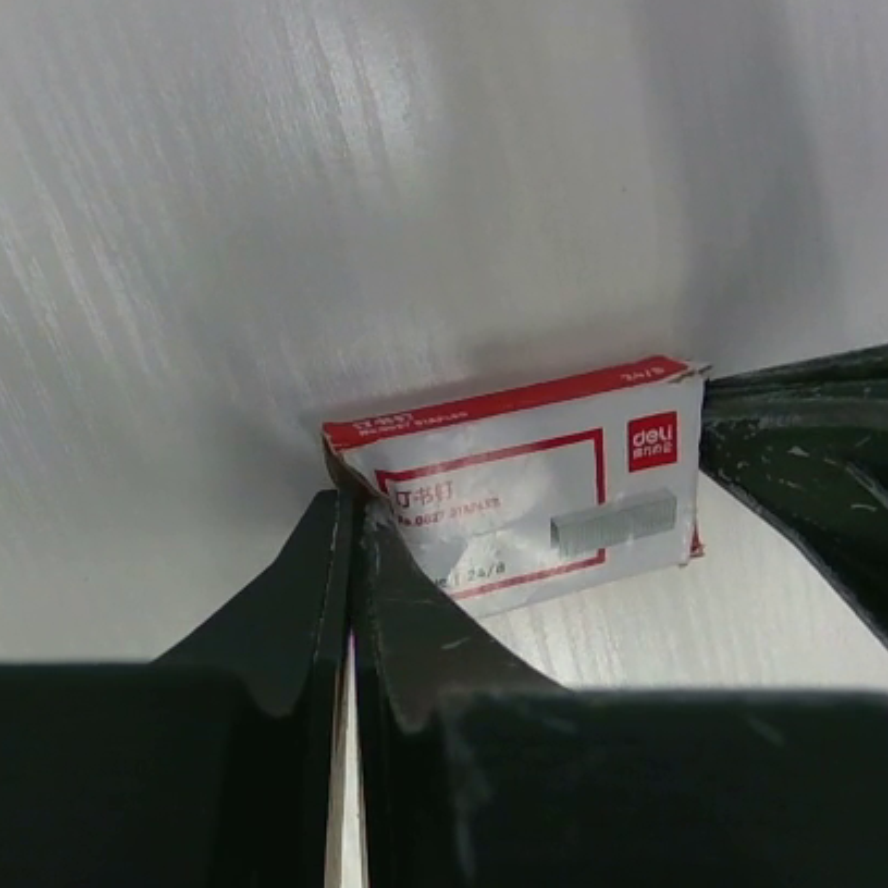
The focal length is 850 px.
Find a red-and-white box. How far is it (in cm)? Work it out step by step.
Position in the image: (543, 490)
Edge pixels: (511, 390), (553, 595)
Apparent span = √((553 - 511)² + (595 - 390)²) = 209 px
True span ≈ 3.8 cm
Depth = focal length × true span / apparent span = 850 × 3.8 / 209 = 15.5 cm
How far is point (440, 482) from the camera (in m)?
0.138
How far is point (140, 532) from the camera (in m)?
0.140
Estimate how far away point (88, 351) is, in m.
0.129
